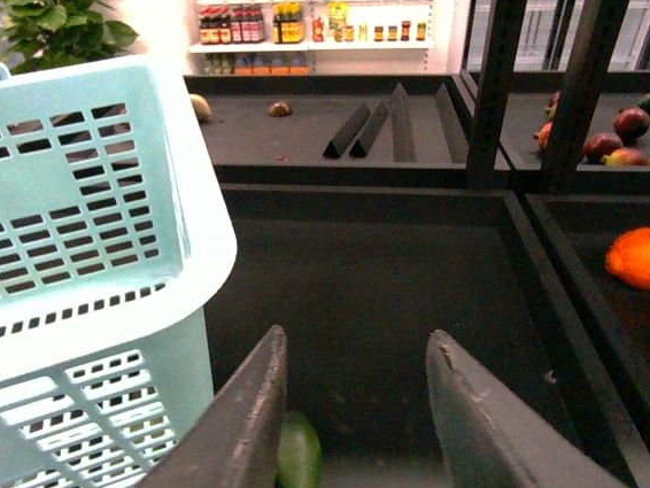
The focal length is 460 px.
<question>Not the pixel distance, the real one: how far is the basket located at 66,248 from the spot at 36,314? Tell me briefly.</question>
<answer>approx 6.6 cm</answer>
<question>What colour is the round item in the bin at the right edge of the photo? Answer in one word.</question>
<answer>Orange</answer>
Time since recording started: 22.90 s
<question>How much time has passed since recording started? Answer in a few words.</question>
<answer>22.90 s</answer>
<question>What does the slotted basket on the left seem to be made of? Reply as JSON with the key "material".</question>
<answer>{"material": "plastic"}</answer>
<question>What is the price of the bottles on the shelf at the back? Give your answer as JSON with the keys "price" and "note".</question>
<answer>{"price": null, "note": "The price can't be told from this photo."}</answer>
